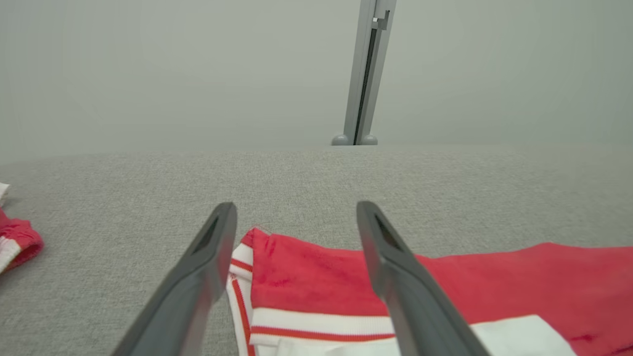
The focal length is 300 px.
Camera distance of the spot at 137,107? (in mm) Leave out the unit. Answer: 634
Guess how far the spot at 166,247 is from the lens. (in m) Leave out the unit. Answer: 0.211
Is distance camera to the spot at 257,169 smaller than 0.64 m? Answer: yes
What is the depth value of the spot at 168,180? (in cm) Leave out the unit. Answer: 29.4
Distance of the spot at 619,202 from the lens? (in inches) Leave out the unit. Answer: 11.8
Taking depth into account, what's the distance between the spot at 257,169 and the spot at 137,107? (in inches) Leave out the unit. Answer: 18.4
